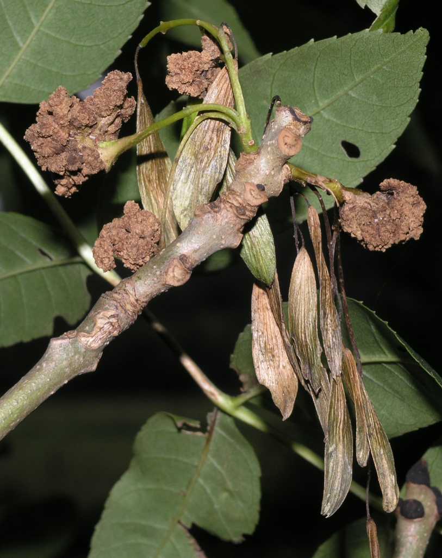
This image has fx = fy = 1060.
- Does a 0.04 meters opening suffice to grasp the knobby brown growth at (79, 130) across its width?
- Yep
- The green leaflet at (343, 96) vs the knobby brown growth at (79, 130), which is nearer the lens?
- The knobby brown growth
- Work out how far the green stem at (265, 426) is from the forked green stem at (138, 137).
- About 0.111 meters
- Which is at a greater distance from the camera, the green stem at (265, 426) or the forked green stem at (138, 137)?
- The green stem
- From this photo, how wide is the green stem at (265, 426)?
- About 0.003 meters
